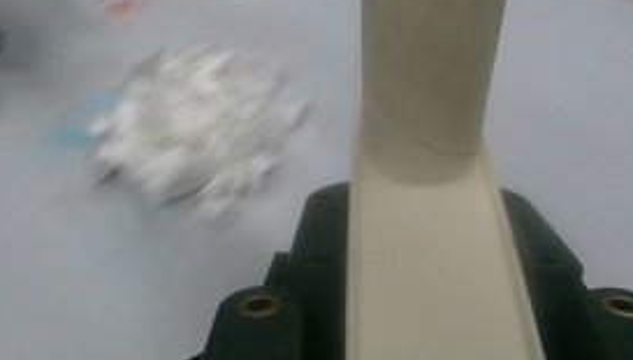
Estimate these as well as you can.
Operator: From the surface at <439, 265>, how far is the surface at <205, 330>? Report lengths in inches. Just the number.
Robot: 6.5
Operator: Depth ordering question: the surface at <182, 119> in front of the surface at <124, 22> relative to the camera? (Y/N)
Robot: Y.
Operator: Depth of the surface at <497, 103> from the viewer? Report lengths in inches. Just the number.
Robot: 12.3
Operator: I'm trying to figure out if the surface at <79, 117> or the surface at <439, 265> is closer to the camera. Which?
Robot: surface at <439, 265>
Operator: What's the range from the camera to the surface at <205, 330>? Report lengths in inches. Just the number.
Robot: 8.7
